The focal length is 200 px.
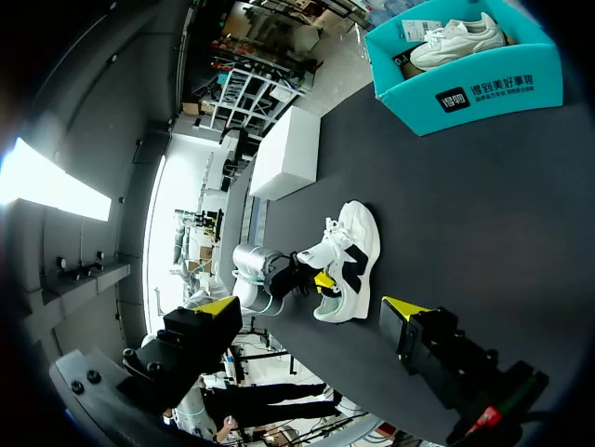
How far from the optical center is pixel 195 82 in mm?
2197

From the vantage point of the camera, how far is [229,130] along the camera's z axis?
3327 millimetres

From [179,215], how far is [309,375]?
2121 mm

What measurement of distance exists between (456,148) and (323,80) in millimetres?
3041

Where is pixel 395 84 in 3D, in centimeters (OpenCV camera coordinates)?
(19.5, -33.5, 32.9)

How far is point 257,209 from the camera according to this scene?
1.264 metres

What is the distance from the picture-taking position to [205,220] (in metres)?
1.703

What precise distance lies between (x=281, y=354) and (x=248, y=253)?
1.861 m

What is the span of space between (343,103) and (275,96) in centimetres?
316.5

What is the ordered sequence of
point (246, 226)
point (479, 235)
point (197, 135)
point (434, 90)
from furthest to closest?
point (197, 135), point (246, 226), point (479, 235), point (434, 90)

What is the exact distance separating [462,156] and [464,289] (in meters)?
0.245

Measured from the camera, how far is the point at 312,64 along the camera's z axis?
2.802 metres

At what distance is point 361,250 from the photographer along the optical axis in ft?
1.361

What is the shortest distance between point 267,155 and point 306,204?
292 millimetres

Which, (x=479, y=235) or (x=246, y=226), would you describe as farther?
(x=246, y=226)

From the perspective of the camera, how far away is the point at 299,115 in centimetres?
67.2

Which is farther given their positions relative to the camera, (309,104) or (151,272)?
(151,272)

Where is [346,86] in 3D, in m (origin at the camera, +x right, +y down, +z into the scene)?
(0.433, -1.767, 1.917)

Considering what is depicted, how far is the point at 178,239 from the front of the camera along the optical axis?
4.799ft

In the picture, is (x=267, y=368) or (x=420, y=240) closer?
(x=420, y=240)

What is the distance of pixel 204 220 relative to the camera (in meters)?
1.701

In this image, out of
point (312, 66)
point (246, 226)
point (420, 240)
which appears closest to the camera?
point (420, 240)

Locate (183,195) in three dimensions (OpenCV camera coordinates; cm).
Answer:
(-294.8, -78.8, 377.1)
